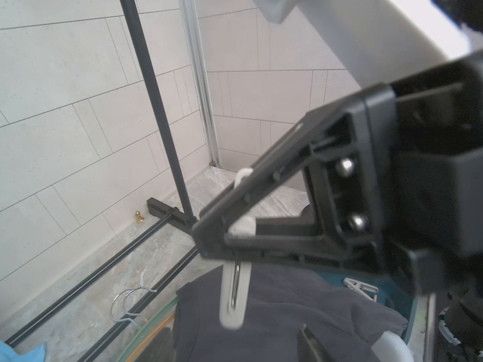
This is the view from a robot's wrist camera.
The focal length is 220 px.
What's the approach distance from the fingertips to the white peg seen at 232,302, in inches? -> 1.0 inches ahead.
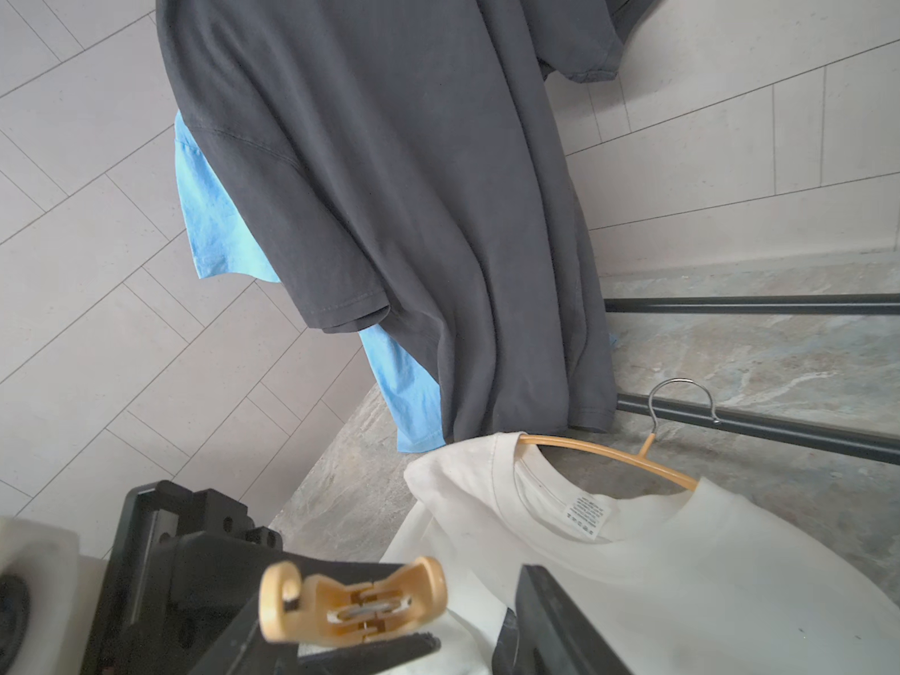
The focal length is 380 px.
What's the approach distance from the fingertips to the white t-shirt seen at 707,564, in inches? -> 4.2 inches ahead.
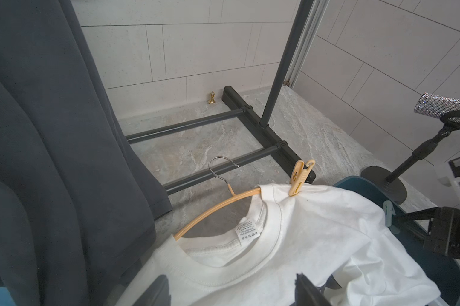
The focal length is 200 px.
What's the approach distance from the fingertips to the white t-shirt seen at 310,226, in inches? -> 6.2 inches ahead.
